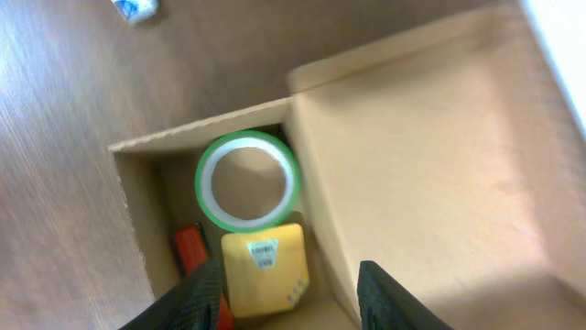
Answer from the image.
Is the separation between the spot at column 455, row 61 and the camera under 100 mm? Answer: No
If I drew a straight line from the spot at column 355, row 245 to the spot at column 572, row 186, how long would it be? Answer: 158 mm
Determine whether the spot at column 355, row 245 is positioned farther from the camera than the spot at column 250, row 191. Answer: No
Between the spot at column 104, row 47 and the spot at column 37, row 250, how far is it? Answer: 208 mm
